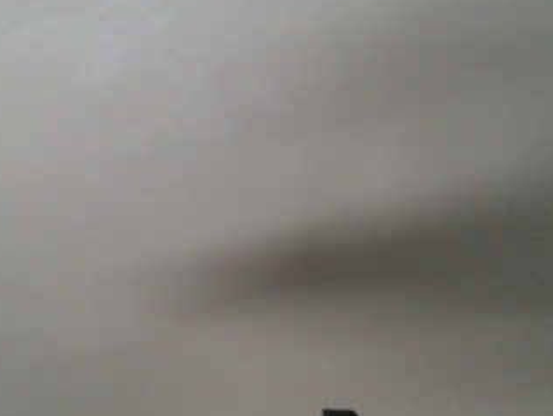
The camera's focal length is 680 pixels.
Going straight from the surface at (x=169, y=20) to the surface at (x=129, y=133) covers 4.5cm.
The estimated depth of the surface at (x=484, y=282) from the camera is 25.3cm.
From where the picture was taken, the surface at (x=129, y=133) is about 25.3cm away.
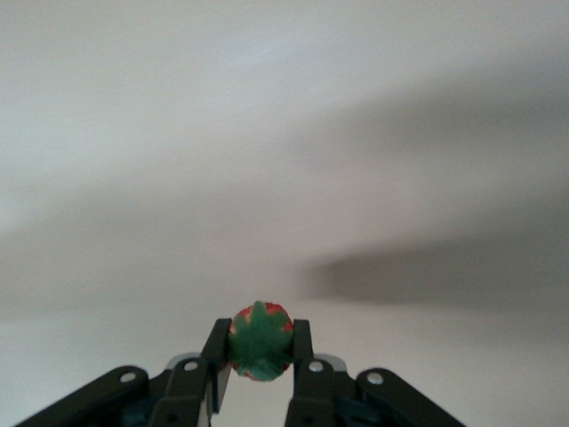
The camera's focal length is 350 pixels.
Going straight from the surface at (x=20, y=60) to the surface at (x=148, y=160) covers 10.9cm.
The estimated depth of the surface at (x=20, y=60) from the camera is 22.5cm.
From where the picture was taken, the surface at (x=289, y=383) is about 25.4cm away.
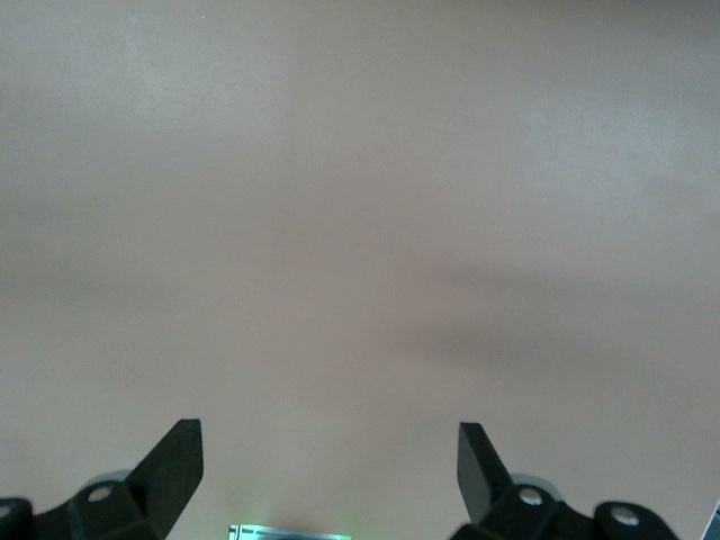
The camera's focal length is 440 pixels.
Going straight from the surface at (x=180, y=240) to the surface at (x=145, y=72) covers 20.4cm.
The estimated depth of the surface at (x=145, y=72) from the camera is 51.3cm.
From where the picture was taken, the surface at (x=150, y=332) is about 59.5cm away.
